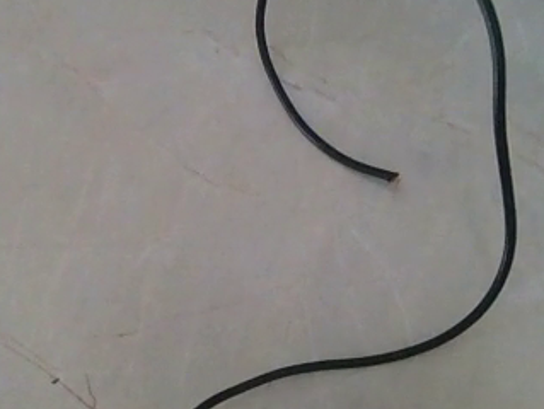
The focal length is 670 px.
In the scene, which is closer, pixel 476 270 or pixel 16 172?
pixel 476 270

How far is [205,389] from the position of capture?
13.1 cm

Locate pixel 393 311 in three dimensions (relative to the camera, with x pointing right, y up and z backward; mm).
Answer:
(23, -20, -129)

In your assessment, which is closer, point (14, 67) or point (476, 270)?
point (476, 270)

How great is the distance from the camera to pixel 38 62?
0.159 m

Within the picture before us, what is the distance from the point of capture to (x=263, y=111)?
14.5 centimetres

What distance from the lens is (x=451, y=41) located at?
142 millimetres

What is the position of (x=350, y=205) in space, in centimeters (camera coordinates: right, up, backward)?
(1.5, 0.0, -13.6)

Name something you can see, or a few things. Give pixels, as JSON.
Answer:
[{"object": "thin black cable", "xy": [500, 169]}]

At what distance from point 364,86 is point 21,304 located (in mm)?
87

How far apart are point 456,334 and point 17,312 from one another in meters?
0.091

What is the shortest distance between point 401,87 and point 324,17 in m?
0.023

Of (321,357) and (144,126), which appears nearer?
(321,357)

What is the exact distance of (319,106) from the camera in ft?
0.468

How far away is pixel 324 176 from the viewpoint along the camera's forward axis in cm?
13.8

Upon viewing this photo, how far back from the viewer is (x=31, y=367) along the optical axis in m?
0.138

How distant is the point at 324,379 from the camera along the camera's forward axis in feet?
0.418

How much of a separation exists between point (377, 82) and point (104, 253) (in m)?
0.068
